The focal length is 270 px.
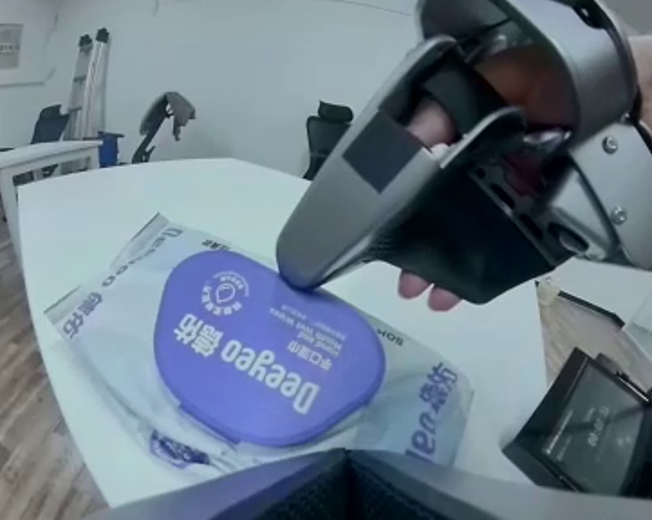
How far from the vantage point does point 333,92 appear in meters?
2.44

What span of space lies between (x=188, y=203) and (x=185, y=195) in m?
0.04

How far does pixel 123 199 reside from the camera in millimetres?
391

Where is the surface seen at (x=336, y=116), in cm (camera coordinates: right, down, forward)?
(8.4, -128.0, 237.8)

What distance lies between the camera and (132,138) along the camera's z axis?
9.068 ft

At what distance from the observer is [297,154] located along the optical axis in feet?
8.87

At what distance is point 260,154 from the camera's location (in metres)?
2.74

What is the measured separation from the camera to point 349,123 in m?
2.48

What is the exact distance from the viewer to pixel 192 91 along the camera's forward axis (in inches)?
100.16

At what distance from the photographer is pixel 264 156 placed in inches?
107.88

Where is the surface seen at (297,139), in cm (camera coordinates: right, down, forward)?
(-28.2, -117.1, 264.4)

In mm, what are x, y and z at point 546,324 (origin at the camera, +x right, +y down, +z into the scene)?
(2122, 524, 2111)

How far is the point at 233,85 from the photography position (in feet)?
8.20

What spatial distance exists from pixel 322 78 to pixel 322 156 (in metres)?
0.88
